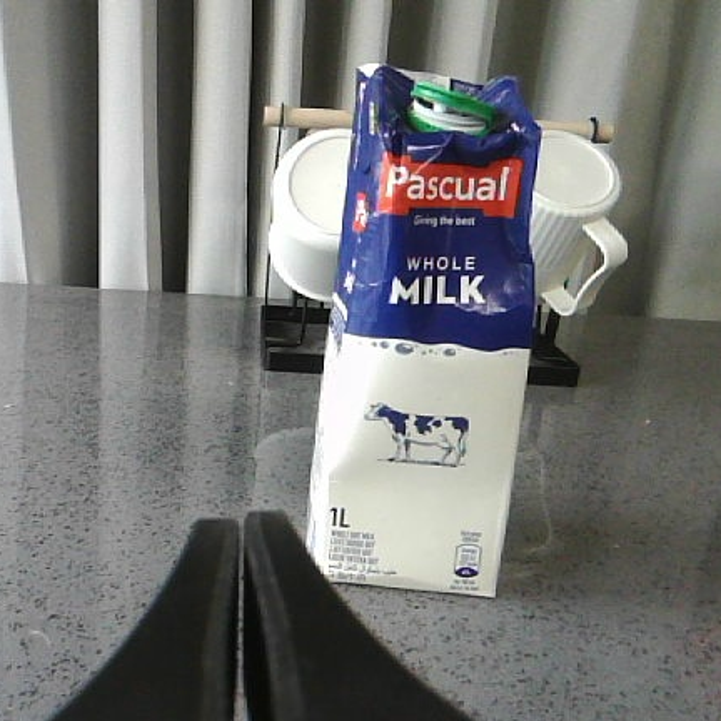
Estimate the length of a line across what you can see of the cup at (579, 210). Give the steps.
Actual size ≈ 11.4 cm
Edges: (579, 136), (579, 311)
Size in pixels = 311 - 136 = 175 px
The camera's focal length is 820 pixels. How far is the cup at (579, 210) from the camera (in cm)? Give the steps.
Distance from the camera = focal length · actual size / size in pixels = 820 · 11.4 / 175 = 53.4 cm
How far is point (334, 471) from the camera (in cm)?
32.4
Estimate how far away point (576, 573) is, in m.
0.35
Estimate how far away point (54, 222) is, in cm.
76.1
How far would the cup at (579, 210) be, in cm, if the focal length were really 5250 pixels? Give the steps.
Distance from the camera = focal length · actual size / size in pixels = 5250 · 11.4 / 175 = 342.0 cm
